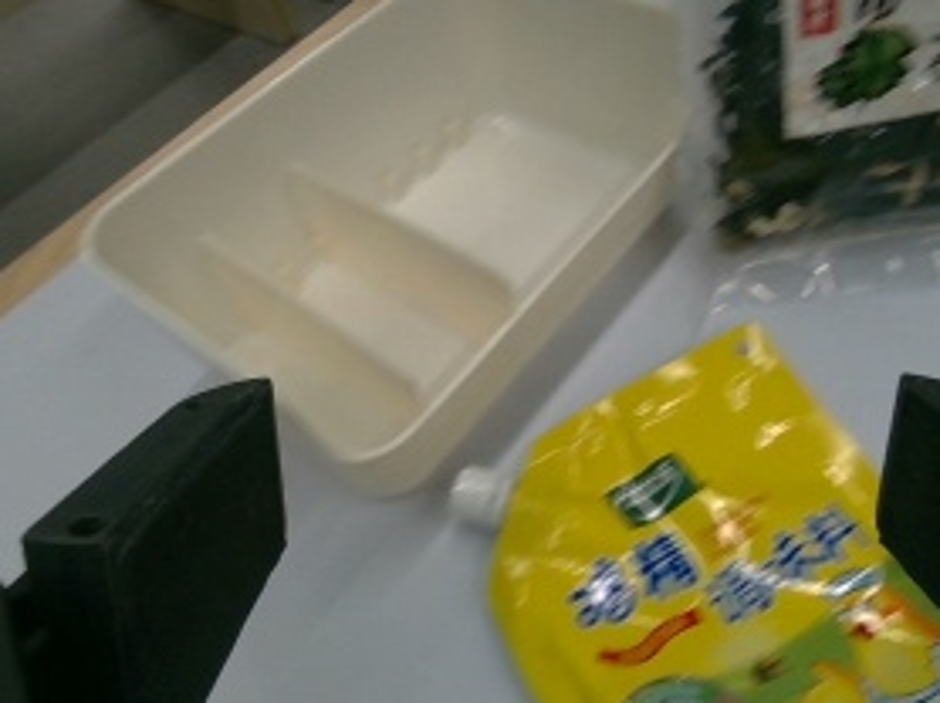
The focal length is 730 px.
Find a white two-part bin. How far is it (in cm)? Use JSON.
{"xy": [366, 241], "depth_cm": 32.4}
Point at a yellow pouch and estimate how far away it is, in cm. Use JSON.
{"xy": [732, 640], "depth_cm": 23.5}
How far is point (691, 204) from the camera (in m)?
0.364
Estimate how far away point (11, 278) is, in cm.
42.2
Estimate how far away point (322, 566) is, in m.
0.281
